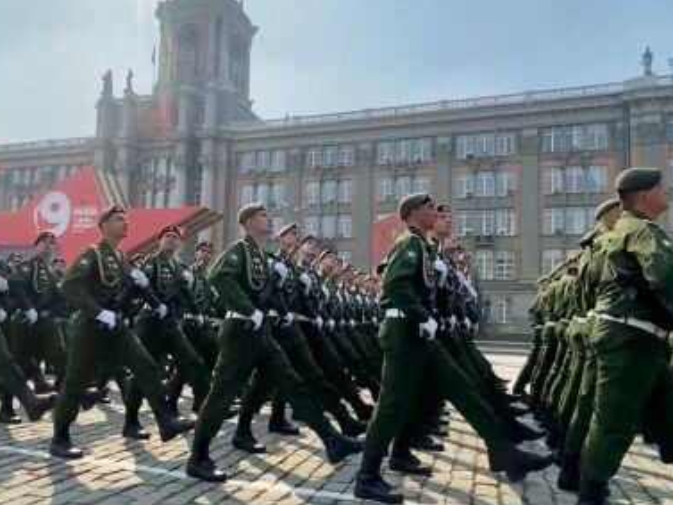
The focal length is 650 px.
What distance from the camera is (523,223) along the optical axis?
5480cm

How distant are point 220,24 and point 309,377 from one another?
75.4m

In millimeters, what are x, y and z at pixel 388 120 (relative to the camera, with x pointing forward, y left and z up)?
(59854, -4585, 12077)

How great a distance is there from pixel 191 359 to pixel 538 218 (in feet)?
167

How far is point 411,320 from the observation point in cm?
481

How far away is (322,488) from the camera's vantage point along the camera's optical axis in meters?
5.00

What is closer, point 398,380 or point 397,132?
point 398,380

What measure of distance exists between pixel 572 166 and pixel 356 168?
18431 millimetres

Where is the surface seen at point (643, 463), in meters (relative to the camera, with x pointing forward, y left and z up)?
(6.56, -3.00, -2.07)

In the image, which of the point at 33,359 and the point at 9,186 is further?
the point at 9,186

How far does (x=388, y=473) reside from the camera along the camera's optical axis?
18.4 ft

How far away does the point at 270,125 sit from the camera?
210 ft

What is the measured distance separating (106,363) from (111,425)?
168cm

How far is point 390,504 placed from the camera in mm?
4600

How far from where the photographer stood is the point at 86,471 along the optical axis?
517cm

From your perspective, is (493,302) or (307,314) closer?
(307,314)

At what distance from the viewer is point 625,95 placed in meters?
53.2

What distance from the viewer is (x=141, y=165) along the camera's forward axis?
69.1m

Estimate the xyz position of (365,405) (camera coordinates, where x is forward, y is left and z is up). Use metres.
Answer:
(7.67, -0.32, -1.82)

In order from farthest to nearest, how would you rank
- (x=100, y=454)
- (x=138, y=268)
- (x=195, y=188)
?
(x=195, y=188)
(x=138, y=268)
(x=100, y=454)

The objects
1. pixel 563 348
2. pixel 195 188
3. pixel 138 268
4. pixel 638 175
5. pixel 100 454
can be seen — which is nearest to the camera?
pixel 638 175

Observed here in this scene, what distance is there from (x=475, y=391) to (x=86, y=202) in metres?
26.2

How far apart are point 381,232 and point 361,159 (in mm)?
30311
